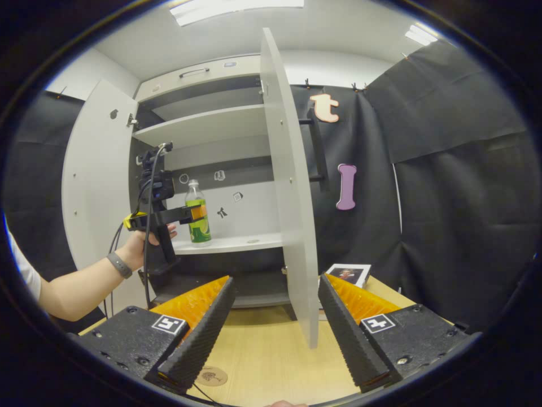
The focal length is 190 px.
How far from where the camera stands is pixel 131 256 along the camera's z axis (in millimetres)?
261

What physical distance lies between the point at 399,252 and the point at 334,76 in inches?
60.59

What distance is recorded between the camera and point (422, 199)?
72.8 centimetres

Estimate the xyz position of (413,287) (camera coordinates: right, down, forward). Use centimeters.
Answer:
(93.3, 61.4, 78.7)

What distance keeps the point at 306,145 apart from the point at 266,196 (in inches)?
18.67

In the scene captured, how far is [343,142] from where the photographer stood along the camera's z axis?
964mm

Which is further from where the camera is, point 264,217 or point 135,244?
point 264,217

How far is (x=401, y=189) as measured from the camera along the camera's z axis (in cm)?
86.9

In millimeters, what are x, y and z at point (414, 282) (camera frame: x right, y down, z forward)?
(928, 573, 786)

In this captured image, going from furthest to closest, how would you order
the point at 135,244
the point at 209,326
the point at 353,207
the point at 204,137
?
the point at 353,207
the point at 204,137
the point at 135,244
the point at 209,326

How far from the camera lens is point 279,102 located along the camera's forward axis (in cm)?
23.7

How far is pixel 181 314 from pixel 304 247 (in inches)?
6.56

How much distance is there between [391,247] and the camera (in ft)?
3.058

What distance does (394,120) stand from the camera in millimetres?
780

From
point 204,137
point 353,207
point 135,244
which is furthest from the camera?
point 353,207

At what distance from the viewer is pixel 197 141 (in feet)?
2.277

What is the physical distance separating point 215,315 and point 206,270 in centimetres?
85.5

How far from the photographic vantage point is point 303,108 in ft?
3.347

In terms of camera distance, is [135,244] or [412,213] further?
[412,213]

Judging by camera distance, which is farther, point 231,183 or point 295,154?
point 231,183

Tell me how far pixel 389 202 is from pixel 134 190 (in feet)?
4.145

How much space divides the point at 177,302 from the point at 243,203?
2.156 feet

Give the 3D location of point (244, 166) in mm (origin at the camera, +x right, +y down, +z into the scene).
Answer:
(-109, -175, 736)
